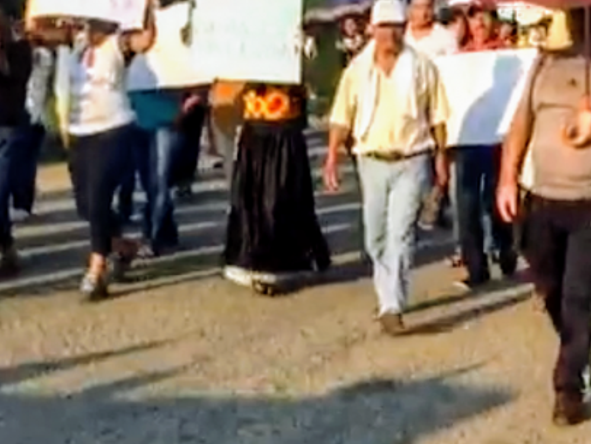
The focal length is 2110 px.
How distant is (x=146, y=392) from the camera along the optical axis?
926 cm

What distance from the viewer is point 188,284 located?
12.5 m

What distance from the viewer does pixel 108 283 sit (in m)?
12.3

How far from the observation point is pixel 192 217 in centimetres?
1615

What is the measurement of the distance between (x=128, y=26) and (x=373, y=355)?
2.80m

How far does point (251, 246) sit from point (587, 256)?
3.84m

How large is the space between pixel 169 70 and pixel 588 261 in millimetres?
4948

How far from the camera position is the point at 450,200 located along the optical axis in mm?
13671

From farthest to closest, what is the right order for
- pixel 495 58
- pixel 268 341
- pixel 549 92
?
pixel 495 58 → pixel 268 341 → pixel 549 92

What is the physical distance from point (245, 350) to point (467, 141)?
2615mm

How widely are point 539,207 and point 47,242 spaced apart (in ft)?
20.5

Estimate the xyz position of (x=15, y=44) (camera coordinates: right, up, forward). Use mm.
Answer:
(-1652, 1049, 12545)

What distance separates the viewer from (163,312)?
37.6 feet

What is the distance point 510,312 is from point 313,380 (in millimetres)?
2272

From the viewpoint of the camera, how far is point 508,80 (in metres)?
12.5

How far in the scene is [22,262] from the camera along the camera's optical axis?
43.5 feet

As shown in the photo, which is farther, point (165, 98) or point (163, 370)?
point (165, 98)

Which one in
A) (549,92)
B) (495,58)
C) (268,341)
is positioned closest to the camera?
(549,92)

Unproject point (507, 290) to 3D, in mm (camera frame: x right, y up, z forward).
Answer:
(1241, -402, 12353)

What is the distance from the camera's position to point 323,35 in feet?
66.9

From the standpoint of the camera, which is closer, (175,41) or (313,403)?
(313,403)

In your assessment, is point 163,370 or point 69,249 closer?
point 163,370

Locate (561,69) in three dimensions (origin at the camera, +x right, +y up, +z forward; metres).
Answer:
(1.10, 0.63, 8.71)
